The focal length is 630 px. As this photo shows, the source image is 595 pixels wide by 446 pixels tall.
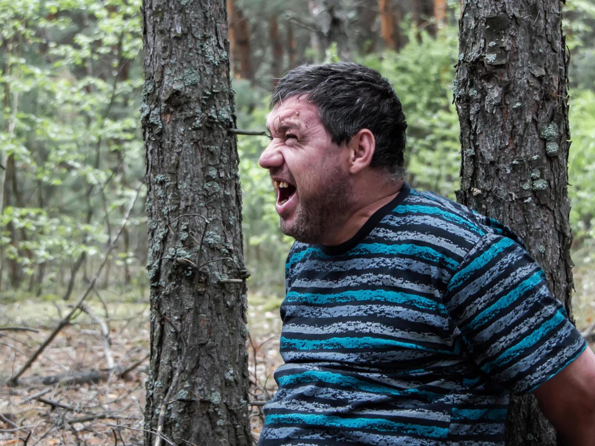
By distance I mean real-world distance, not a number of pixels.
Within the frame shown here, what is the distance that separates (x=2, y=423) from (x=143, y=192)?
6.41 meters

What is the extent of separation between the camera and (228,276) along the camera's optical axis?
3121 millimetres

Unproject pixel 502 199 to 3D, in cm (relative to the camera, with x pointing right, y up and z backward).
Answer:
(79, 9, -243)

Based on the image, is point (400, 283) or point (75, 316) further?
point (75, 316)

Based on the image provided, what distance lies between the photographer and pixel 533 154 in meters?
2.39

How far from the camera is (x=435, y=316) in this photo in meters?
1.88

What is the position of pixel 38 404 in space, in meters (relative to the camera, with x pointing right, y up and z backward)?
(-1.97, -1.39, -4.83)

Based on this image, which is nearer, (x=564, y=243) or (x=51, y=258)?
(x=564, y=243)

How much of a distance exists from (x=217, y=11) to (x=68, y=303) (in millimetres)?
7704

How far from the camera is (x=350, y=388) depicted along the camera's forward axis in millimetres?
1973

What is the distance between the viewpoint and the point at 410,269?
194 cm

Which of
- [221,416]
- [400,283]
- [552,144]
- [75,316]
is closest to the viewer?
[400,283]

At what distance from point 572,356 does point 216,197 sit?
6.02 ft

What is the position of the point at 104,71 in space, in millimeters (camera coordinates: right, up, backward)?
(-4370, 3429, -14291)

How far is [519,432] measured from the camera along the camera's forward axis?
243 cm

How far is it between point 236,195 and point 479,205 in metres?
1.27

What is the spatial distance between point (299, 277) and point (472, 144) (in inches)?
34.4

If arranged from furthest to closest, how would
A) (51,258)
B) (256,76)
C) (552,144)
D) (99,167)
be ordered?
(256,76) > (99,167) > (51,258) > (552,144)

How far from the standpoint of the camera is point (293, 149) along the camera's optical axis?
7.02ft

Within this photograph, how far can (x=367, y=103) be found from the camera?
83.6 inches

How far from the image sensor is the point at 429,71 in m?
10.4

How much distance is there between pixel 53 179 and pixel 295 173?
354 inches

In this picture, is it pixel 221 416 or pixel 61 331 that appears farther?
pixel 61 331
